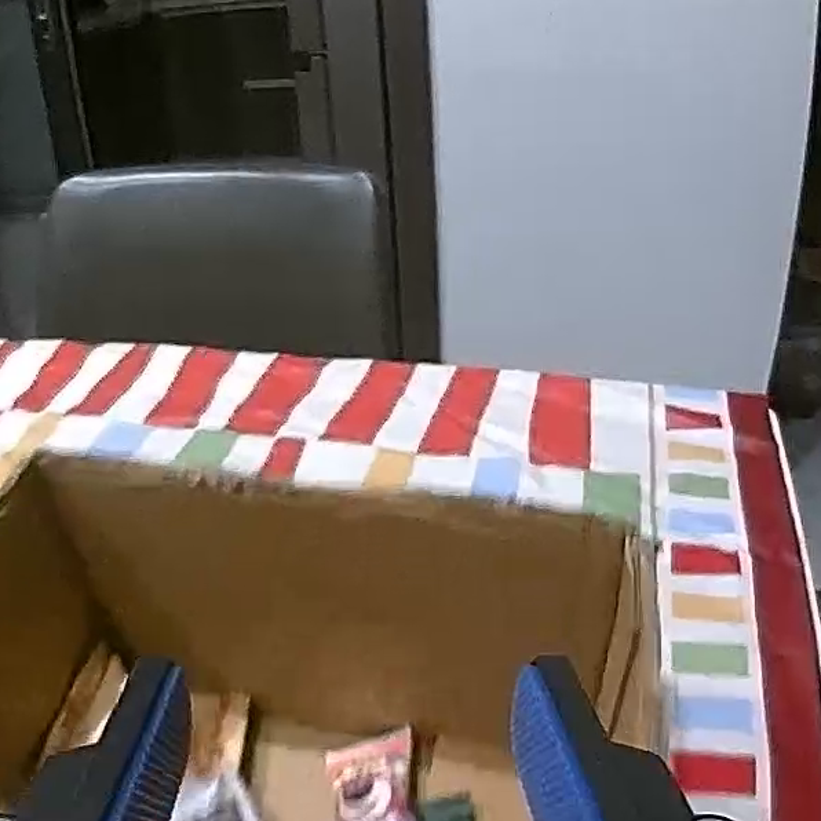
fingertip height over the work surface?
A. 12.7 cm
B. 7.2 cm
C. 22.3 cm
C
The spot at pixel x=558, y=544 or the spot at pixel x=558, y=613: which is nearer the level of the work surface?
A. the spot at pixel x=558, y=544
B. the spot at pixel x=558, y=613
B
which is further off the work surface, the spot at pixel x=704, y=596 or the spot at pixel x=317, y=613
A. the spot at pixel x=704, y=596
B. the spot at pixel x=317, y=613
B
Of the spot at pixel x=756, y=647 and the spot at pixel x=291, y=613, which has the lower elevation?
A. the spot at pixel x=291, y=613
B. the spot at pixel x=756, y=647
B
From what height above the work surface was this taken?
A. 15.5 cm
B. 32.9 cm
B
